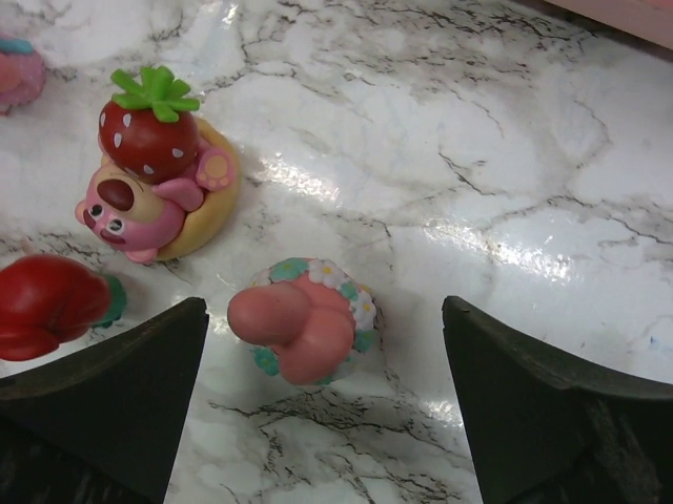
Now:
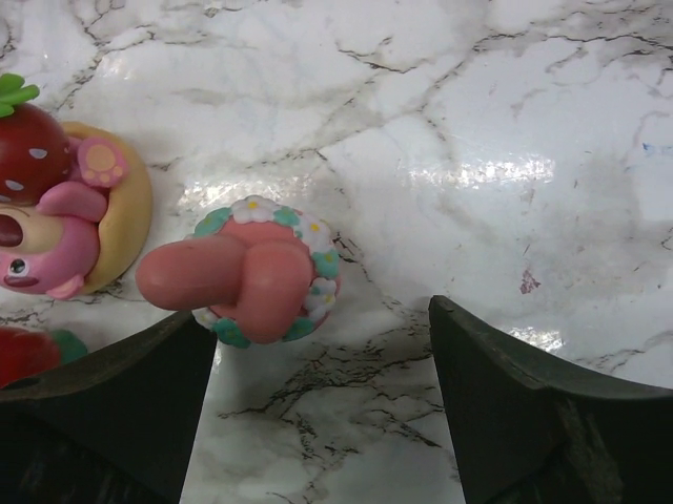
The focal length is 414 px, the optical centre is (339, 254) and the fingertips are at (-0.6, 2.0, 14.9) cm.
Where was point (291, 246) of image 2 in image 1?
[344, 318]
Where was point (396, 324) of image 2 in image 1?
[388, 394]
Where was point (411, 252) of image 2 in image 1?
[425, 341]
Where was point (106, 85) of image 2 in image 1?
[238, 97]
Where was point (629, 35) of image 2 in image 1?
out of view
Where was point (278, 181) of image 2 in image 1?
[342, 236]
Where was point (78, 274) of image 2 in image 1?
[155, 247]
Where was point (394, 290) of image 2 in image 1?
[398, 365]
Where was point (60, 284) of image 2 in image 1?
[139, 249]
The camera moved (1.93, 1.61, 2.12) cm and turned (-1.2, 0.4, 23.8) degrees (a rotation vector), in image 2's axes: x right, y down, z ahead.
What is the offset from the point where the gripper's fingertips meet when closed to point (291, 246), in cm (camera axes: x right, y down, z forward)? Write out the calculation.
Match in image 1: (344, 318)
Lens distortion: small
Without the rotation = (344, 318) rotated by (1.2, -0.4, -23.8) degrees = (365, 303)
Shift in x = 365 - 291 = 74 px
Pixels from centre = 365 - 339 = 26 px
Depth = (focal length * move right - pixels from centre * move ahead) / shift = (414 * 1.93 - 26 * 2.12) / 74 = (799.02 - 55.12) / 74 = 743.9 / 74 = 10.1 cm
Right of the camera = (x - centre x) * depth / focal length = (291 - 339) * 10.1 / 414 = -1.2 cm
Down from the camera = (y - centre y) * depth / focal length = (246 - 254) * 10.1 / 414 = -0.2 cm
From the fingertips = (right, down, depth) - fingertips = (-1.2, -0.2, 10.1) - (-0.6, 2.0, 14.9) = (-0.6, -2.2, -4.8) cm
Between the fingers? no
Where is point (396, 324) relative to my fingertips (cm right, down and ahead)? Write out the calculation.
Match in image 1: (388, 394)
Lens distortion: small
Without the rotation = (388, 394) rotated by (1.2, -0.4, -23.8) degrees = (435, 354)
Shift in x = 435 - 396 = 39 px
Pixels from centre = 435 - 339 = 96 px
Depth = (focal length * move right - pixels from centre * move ahead) / shift = (414 * 1.93 - 96 * 2.12) / 39 = (799.02 - 203.52) / 39 = 595.5 / 39 = 15.3 cm
Right of the camera = (x - centre x) * depth / focal length = (396 - 339) * 15.3 / 414 = 2.1 cm
Down from the camera = (y - centre y) * depth / focal length = (324 - 254) * 15.3 / 414 = 2.6 cm
From the fingertips = (right, down, depth) - fingertips = (2.1, 2.6, 15.3) - (-0.6, 2.0, 14.9) = (2.7, 0.6, 0.4) cm
Between the fingers? maybe
